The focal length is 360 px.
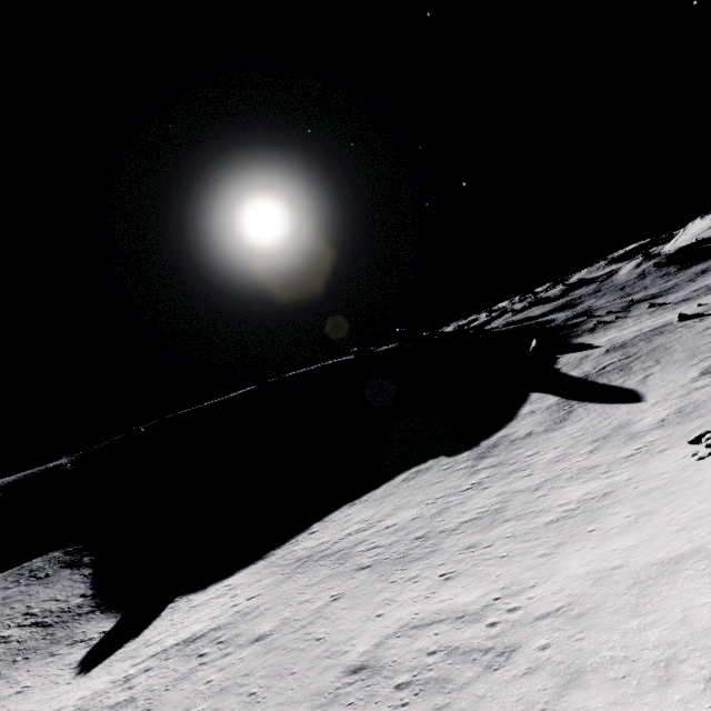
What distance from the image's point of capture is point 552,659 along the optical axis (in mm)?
9836

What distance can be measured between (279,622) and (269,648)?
90.4 inches

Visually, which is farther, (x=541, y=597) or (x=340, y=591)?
(x=340, y=591)

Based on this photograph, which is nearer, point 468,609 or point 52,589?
point 468,609

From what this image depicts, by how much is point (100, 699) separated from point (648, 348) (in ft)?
192

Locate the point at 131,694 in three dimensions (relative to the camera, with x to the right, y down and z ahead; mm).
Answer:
(-11767, 17841, 18688)

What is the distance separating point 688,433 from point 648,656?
695 inches

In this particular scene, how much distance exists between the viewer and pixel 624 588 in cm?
1109

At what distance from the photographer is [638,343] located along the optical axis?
46.7 metres

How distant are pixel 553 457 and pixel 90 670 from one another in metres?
36.9

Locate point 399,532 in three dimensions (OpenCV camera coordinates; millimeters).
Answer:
(3084, 12453, 24984)

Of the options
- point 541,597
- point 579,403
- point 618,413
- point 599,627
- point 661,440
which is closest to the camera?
point 599,627

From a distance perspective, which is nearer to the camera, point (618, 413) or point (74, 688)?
point (74, 688)

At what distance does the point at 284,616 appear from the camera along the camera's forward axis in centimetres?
1986

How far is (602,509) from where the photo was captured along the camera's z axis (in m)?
17.0

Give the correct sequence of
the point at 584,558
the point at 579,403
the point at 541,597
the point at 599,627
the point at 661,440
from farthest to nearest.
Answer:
the point at 579,403
the point at 661,440
the point at 584,558
the point at 541,597
the point at 599,627

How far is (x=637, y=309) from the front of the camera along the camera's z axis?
79.5 meters

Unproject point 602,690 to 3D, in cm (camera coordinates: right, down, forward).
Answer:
(575, 779, 827)

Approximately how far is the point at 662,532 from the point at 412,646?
10000mm

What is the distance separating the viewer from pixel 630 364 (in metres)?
40.8

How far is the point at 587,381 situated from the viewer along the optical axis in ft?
141

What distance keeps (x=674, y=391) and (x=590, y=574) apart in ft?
80.4

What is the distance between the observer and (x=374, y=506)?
110 ft
